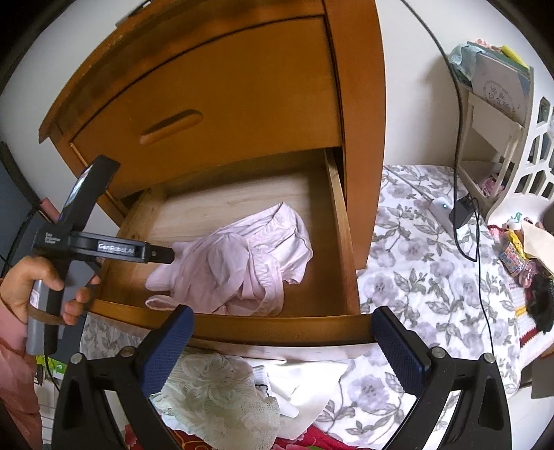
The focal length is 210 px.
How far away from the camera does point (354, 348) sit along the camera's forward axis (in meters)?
0.123

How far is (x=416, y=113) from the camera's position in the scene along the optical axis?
433mm

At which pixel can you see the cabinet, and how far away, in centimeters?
(360,104), 16.3 centimeters

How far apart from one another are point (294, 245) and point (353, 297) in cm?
12.3

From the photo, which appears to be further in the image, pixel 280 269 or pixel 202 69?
pixel 280 269

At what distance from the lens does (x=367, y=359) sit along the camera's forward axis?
1.019ft

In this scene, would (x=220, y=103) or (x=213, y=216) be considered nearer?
(x=220, y=103)

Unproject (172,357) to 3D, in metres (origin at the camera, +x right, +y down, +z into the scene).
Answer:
(-0.051, 0.054, 0.081)

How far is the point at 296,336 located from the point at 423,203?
53.0 centimetres

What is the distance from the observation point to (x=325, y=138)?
20.9cm

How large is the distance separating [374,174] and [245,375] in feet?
0.919

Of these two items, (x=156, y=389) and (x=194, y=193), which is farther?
(x=194, y=193)

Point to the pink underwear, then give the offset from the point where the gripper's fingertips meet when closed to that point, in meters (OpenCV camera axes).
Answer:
(242, 263), offset (-0.044, -0.014, 0.108)

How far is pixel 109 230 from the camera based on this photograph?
101.6 centimetres

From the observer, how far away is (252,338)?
123 mm

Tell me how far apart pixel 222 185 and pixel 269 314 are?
275mm

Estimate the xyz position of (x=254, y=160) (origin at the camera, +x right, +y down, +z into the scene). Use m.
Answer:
(-0.048, -0.152, 0.366)

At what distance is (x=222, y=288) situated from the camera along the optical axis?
0.228 m

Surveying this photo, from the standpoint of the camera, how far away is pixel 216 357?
0.211 meters
